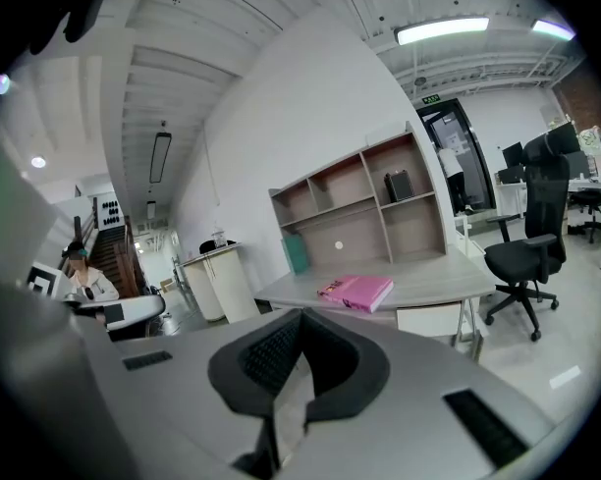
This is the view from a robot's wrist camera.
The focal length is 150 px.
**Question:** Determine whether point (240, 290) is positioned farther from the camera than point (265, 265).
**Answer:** No

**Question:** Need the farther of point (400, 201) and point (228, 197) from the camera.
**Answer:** point (228, 197)

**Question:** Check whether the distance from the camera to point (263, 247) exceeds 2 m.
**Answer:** No

